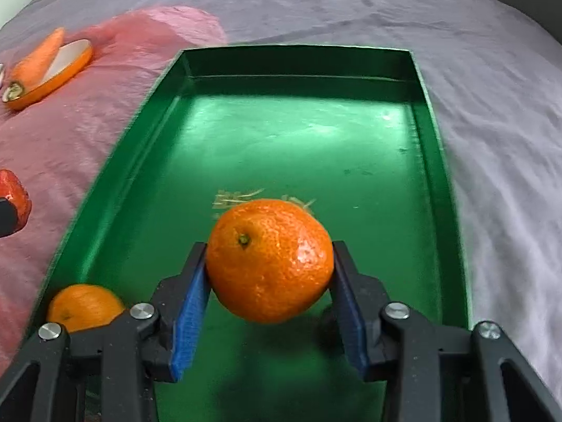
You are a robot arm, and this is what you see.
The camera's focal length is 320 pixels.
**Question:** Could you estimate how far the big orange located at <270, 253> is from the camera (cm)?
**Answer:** 9.2 centimeters

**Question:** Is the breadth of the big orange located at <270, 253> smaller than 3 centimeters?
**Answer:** no

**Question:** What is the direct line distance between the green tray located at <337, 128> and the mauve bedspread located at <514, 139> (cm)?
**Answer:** 14.7 centimeters

